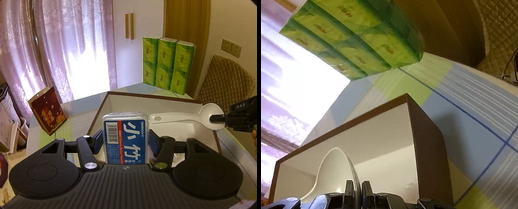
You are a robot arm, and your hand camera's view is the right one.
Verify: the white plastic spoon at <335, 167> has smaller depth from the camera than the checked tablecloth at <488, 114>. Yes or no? Yes
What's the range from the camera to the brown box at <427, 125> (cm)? Roughly 25.2 cm
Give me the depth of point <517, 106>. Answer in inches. Roughly 10.0 in
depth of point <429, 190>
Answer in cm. Roughly 17.6 cm
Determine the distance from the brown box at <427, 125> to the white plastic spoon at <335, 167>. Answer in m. Roughly 0.142 m
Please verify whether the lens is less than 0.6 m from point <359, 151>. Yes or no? Yes
